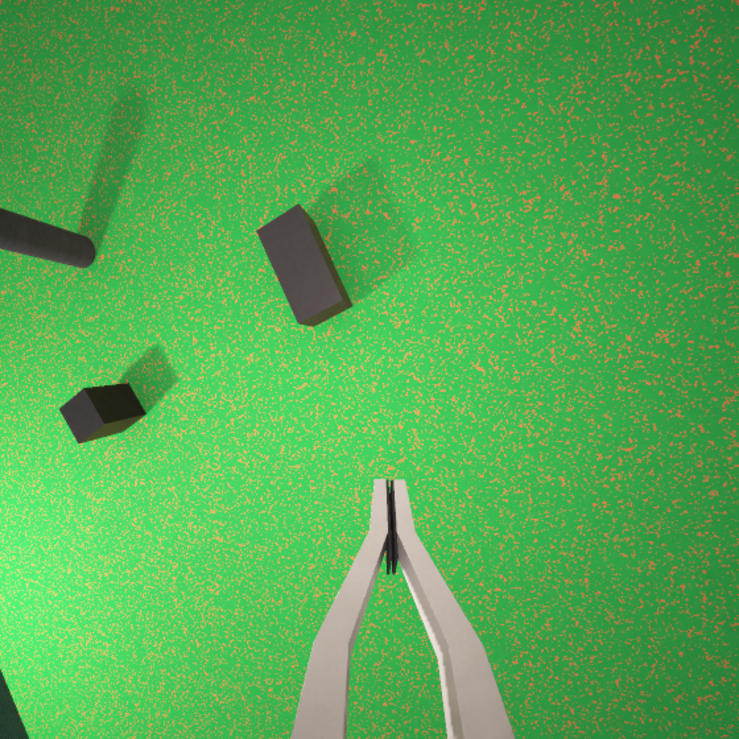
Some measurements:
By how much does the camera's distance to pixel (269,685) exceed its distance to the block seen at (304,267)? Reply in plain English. Estimated 2.6in.
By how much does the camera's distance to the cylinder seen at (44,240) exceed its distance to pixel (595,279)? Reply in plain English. Estimated 1.7in.
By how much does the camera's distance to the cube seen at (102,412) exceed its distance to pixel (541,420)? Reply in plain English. Estimated 1.5in.
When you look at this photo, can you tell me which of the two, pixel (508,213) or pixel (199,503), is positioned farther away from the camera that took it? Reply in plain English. It's pixel (199,503).
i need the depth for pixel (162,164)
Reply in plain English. Roughly 9.6in from the viewpoint.
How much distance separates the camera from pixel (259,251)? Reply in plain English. Looks like 9.1in.
